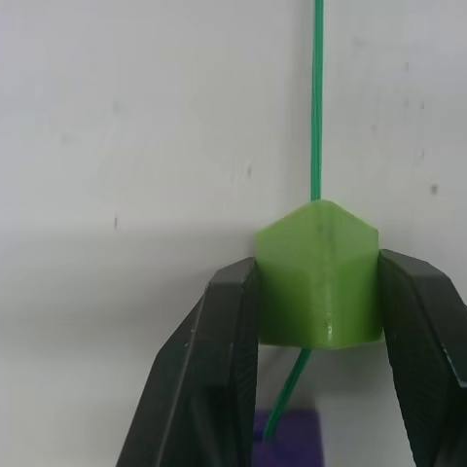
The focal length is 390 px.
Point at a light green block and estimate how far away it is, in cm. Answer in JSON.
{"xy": [317, 272], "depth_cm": 8.3}
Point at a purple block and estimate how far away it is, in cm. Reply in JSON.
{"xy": [290, 434], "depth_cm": 9.0}
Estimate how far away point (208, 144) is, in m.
0.108
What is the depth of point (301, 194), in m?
0.105
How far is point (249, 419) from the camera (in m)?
0.073
